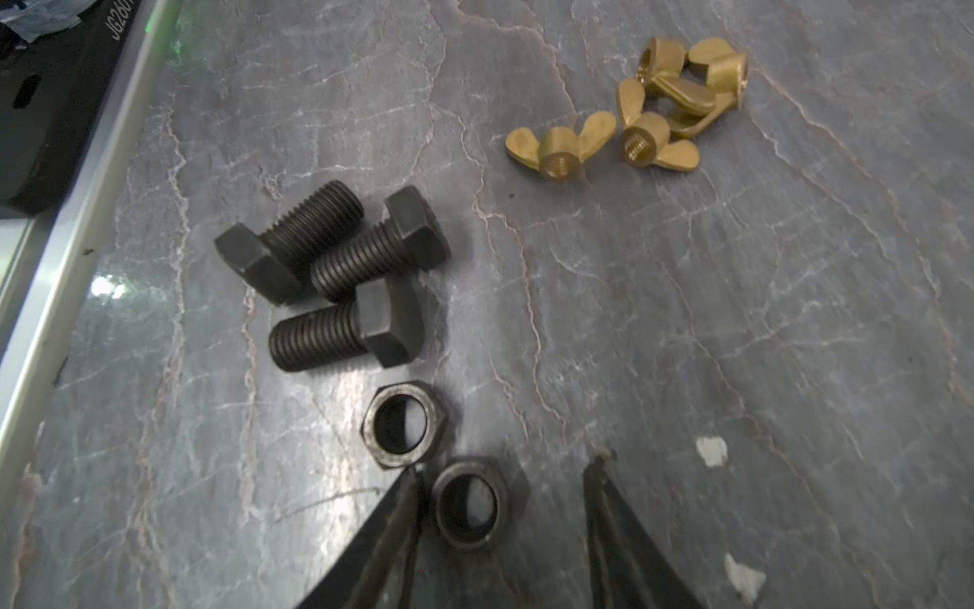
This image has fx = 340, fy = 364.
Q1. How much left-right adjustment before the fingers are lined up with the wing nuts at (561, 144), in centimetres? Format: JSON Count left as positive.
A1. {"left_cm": -2.3}

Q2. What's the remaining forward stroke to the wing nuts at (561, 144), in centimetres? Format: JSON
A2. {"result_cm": 6.6}

